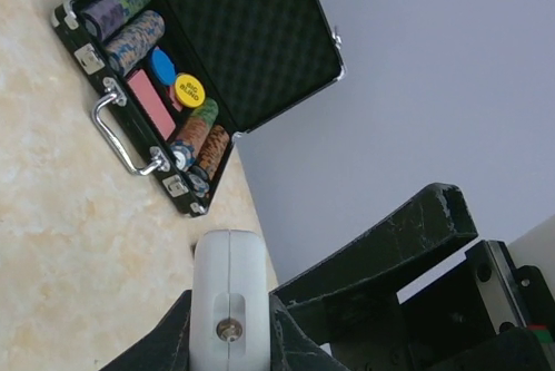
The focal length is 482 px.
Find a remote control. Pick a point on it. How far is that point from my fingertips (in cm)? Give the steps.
Where the fingertips would meet: at (229, 305), depth ≈ 14.9 cm
Remote control: at (228, 354), depth ≈ 9.6 cm
Ahead = object depth - fingertip depth = 9.6 - 14.9 = -5.3 cm
Right of the fingertips ≈ 0.0 cm
Down from the fingertips ≈ 0.3 cm
Total distance = √(ahead² + right² + down²) = √((-5.3)² + 0.0² + 0.3²) = 5.3 cm
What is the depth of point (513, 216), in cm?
77.8
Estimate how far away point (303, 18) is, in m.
0.730
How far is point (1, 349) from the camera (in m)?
0.383
